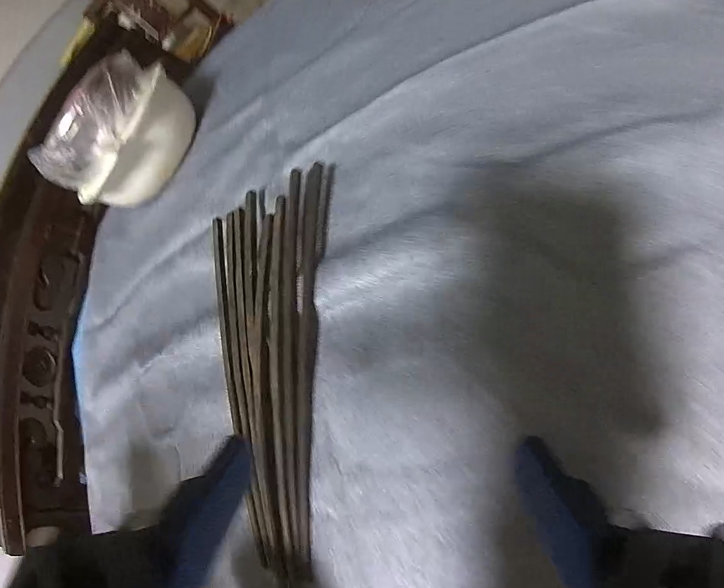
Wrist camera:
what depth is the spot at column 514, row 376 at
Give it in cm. 15.5 cm.
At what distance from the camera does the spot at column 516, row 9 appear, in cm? 21.1 cm.
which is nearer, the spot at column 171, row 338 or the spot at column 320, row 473 The spot at column 320, row 473.
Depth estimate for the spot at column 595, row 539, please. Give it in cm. 6.1 cm.
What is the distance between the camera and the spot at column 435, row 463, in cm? 16.2 cm.
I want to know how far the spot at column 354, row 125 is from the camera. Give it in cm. 25.2 cm.
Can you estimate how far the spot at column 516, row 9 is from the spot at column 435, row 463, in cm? 29.8 cm.
